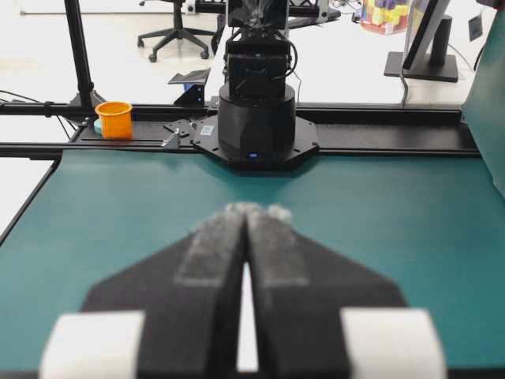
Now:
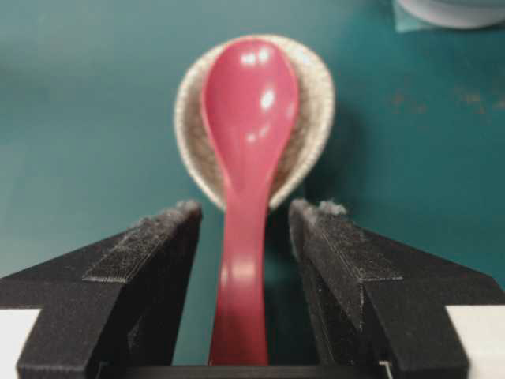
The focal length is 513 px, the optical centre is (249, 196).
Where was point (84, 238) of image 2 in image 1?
out of view
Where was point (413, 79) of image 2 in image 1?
out of view
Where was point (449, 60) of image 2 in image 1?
out of view
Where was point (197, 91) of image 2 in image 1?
out of view
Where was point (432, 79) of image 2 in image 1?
out of view
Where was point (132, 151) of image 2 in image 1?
out of view
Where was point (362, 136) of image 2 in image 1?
out of view
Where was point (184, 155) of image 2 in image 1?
out of view
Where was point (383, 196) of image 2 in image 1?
out of view
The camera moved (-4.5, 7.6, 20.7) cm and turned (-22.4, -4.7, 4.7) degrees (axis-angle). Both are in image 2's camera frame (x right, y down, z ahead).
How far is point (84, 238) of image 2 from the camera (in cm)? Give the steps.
Match in image 1: out of view, so can't triangulate
Depth ~ 20.5 cm
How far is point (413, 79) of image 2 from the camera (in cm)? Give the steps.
Match in image 1: out of view, so can't triangulate
Depth ~ 24.1 cm
